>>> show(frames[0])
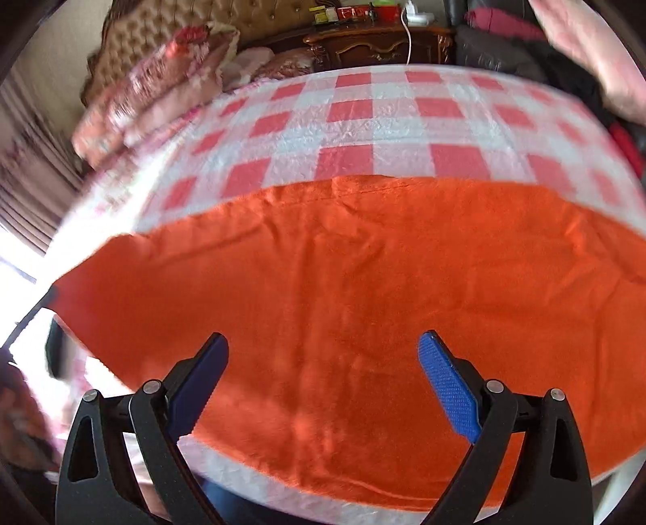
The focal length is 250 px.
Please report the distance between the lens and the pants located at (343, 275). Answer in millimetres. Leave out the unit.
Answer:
167
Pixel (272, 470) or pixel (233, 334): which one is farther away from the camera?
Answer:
pixel (233, 334)
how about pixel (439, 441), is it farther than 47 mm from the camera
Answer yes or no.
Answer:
yes
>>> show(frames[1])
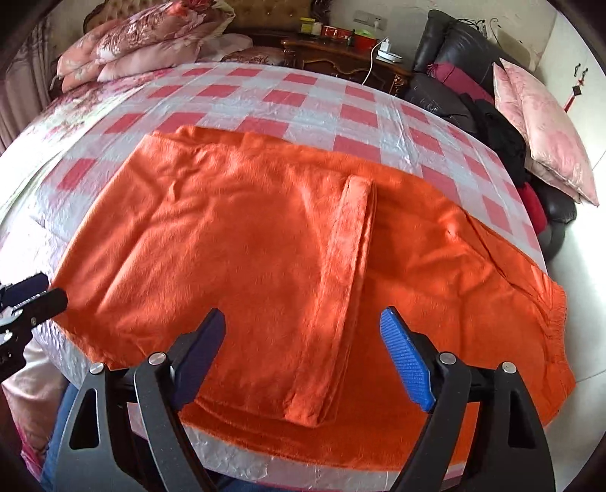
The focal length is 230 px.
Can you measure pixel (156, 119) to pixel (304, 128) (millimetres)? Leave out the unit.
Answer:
204
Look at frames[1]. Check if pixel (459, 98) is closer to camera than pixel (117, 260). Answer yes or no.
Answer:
no
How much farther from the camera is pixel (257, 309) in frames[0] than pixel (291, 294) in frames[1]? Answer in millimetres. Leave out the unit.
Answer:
34
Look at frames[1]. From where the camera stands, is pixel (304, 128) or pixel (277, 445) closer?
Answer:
pixel (277, 445)
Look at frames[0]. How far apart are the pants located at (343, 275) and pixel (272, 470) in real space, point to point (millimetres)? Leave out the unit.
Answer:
146
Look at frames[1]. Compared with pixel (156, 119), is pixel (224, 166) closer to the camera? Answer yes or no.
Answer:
yes
